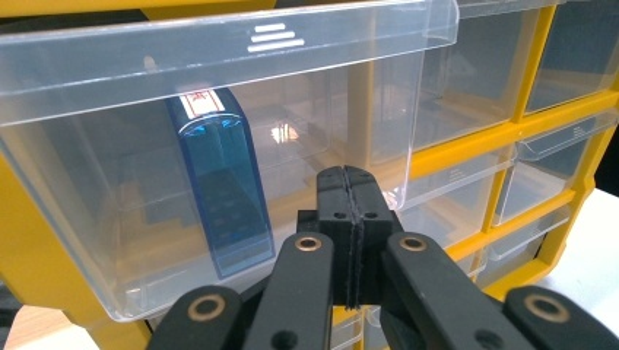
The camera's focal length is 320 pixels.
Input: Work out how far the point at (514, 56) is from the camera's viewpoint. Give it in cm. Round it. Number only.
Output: 19
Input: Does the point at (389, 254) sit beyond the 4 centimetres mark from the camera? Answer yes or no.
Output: Yes
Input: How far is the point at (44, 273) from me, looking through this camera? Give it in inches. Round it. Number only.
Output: 4
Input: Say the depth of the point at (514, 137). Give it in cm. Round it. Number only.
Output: 21
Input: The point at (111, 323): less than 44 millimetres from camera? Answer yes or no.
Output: No
